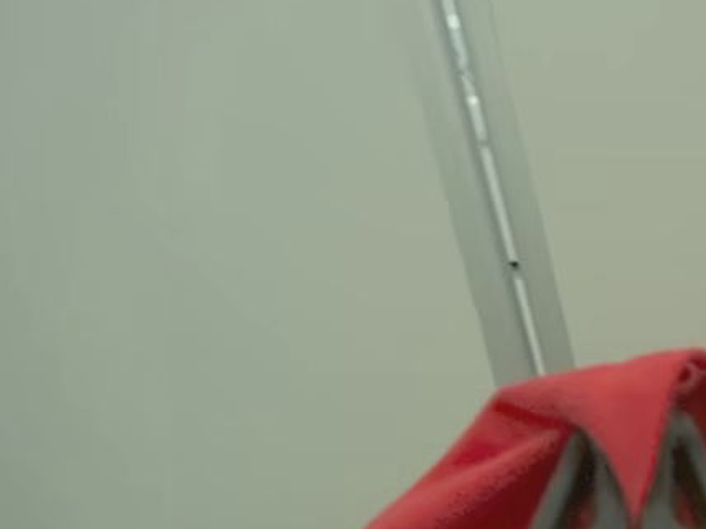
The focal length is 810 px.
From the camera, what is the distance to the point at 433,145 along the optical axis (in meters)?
0.73

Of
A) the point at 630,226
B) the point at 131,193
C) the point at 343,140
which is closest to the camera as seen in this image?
the point at 630,226

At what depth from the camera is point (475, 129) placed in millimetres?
721

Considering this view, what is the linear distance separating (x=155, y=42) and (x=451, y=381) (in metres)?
0.43

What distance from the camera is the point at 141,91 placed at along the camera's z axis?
2.918 ft

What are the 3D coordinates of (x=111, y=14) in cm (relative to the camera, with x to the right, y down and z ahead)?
(-21.7, -23.4, 90.0)

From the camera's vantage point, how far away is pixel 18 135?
0.97 meters

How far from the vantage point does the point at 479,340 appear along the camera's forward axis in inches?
28.43

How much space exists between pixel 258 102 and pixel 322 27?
0.09m

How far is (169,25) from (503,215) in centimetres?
37.1

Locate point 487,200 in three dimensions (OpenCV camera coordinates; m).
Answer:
(0.115, -0.057, 0.715)

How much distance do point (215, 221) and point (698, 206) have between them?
0.46 metres

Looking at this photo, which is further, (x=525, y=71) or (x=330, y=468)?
(x=330, y=468)

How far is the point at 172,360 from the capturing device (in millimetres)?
901

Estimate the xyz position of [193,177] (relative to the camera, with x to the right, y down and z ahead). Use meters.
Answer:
(-0.142, -0.080, 0.866)

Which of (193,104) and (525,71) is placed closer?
(525,71)

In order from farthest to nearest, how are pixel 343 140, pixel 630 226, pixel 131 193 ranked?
pixel 131 193, pixel 343 140, pixel 630 226

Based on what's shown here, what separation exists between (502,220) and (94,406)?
1.646 feet

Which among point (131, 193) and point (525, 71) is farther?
point (131, 193)

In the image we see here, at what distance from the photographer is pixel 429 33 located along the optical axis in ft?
2.40

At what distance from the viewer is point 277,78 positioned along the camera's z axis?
31.93 inches

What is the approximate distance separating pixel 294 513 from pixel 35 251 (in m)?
0.39

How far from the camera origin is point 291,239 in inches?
32.16
